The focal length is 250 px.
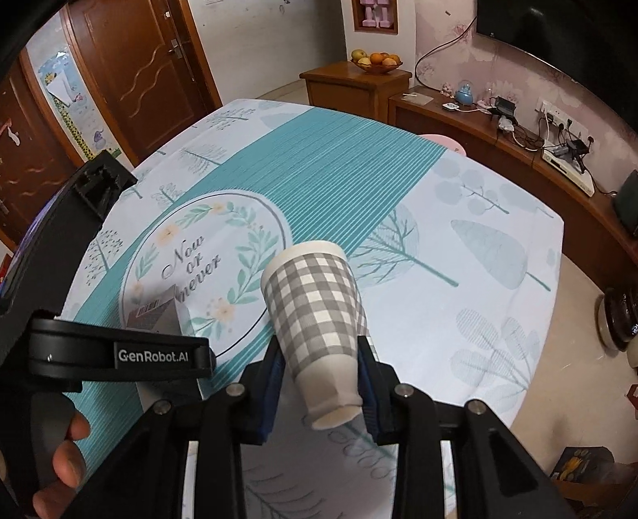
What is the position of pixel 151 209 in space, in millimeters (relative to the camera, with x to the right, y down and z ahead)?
(-230, -73, 284)

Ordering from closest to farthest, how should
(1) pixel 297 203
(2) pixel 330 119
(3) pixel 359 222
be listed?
(3) pixel 359 222, (1) pixel 297 203, (2) pixel 330 119

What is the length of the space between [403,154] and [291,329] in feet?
0.838

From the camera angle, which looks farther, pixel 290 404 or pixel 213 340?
pixel 213 340

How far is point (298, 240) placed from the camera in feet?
0.709

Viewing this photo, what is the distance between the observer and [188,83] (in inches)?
60.03

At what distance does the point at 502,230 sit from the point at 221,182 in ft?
1.049

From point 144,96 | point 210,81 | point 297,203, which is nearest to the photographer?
point 297,203

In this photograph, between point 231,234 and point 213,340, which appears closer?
point 213,340

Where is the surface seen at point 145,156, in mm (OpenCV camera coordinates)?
(-1479, -918, 1625)

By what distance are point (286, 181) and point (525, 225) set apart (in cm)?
26.7

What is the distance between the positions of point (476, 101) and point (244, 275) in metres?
1.534

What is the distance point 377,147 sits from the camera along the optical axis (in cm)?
28.1

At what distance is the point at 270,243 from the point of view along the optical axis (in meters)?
0.218

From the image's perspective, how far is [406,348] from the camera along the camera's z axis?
15.5cm

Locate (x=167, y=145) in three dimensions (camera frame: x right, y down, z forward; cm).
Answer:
(-30.6, -23.7, 40.1)

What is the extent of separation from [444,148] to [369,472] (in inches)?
13.75

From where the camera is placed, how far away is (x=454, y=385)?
0.442 feet

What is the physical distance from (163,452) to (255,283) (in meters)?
0.160

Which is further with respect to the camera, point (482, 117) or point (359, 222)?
point (482, 117)

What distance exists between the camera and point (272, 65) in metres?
1.917

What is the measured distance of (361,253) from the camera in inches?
7.92

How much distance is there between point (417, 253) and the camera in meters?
0.195
